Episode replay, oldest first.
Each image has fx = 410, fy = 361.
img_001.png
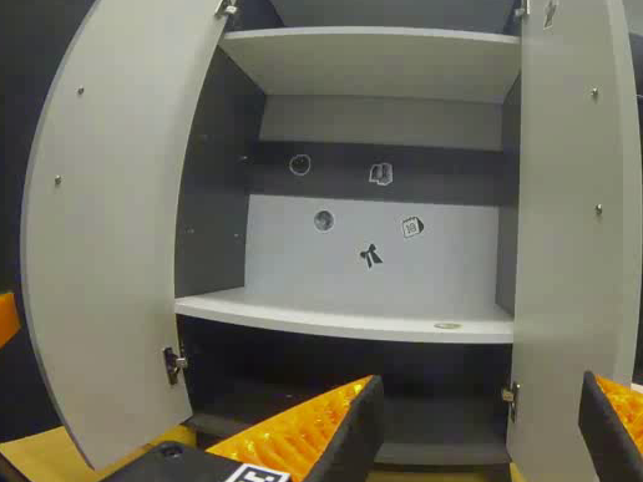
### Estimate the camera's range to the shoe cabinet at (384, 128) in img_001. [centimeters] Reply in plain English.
I'd say 74.6 centimetres.

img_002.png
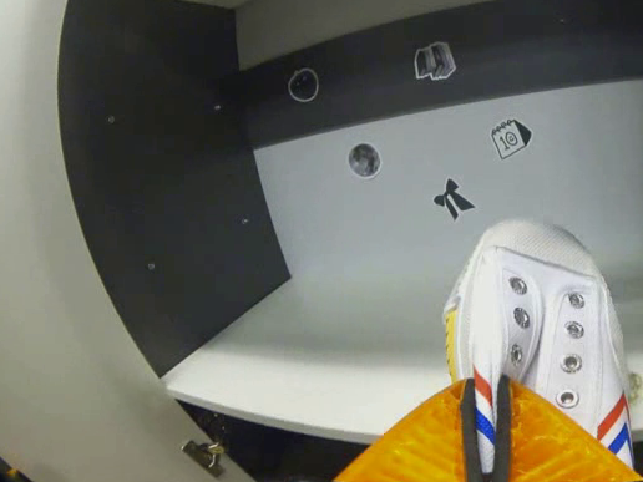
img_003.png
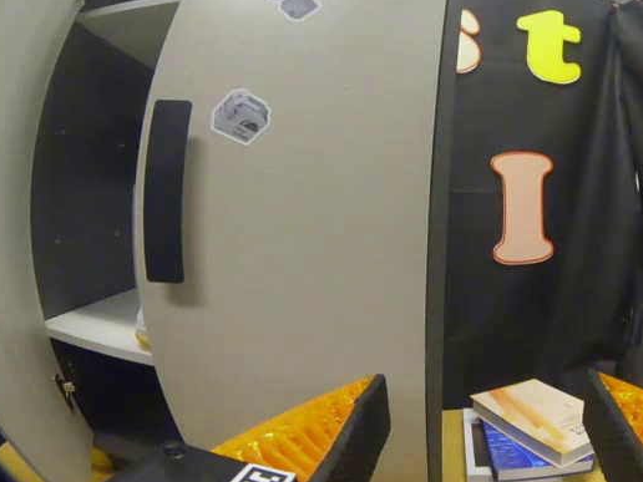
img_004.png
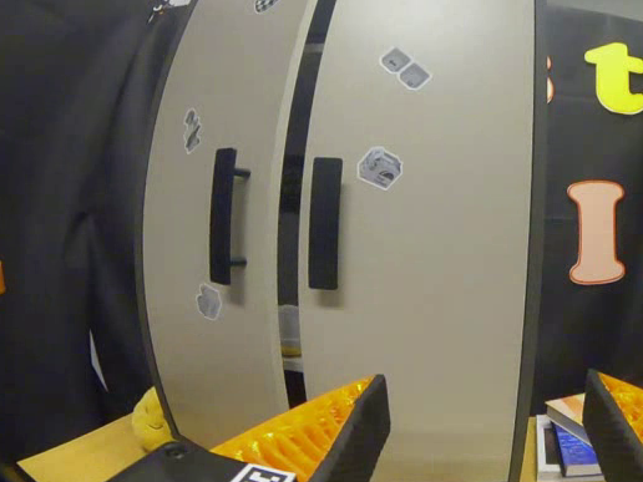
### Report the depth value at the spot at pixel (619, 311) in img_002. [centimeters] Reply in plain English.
24.4 centimetres.

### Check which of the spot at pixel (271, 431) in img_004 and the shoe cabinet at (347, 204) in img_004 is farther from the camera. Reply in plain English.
That would be the shoe cabinet at (347, 204) in img_004.

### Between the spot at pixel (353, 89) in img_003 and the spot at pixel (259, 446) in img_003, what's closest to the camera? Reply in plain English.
Closer: the spot at pixel (259, 446) in img_003

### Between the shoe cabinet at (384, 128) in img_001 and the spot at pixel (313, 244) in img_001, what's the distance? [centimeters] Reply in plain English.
I get 28.7 centimetres.

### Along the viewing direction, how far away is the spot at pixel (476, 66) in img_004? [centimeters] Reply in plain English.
37.9 centimetres from the camera.

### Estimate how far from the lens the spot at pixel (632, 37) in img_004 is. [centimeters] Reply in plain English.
83.6 centimetres from the camera.

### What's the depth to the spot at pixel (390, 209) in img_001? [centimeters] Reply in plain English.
Depth: 74.1 centimetres.

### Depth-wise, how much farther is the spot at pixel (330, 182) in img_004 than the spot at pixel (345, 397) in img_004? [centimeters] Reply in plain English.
26.1 centimetres.

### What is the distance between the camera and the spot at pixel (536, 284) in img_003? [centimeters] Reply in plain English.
The camera is 93.5 centimetres from the spot at pixel (536, 284) in img_003.

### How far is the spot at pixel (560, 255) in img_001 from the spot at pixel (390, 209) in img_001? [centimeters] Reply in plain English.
46.6 centimetres

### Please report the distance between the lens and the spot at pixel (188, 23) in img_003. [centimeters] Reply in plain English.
Estimated at 29.2 centimetres.

